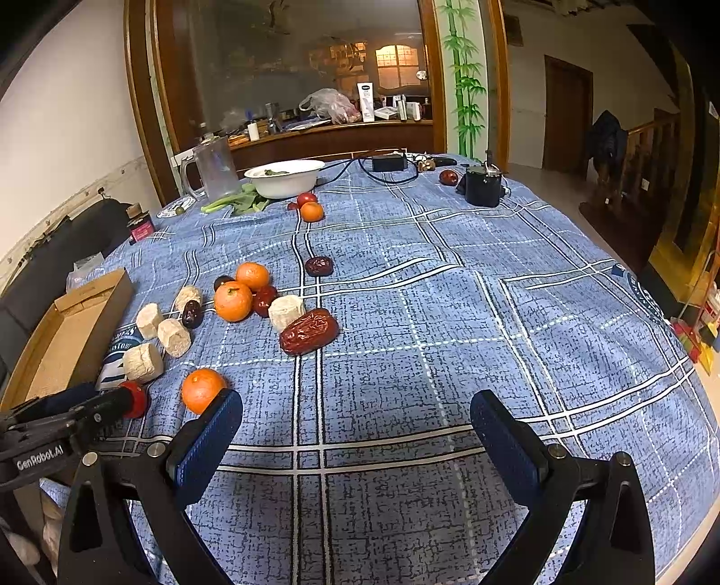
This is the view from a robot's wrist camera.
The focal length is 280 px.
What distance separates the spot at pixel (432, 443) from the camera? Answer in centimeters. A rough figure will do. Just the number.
14
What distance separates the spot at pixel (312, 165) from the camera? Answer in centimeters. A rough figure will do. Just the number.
48
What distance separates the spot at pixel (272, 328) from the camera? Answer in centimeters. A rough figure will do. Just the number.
22
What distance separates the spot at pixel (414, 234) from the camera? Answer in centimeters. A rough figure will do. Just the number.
32
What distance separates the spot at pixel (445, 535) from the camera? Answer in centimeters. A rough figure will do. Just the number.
10
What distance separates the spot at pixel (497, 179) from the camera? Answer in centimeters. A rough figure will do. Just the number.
34
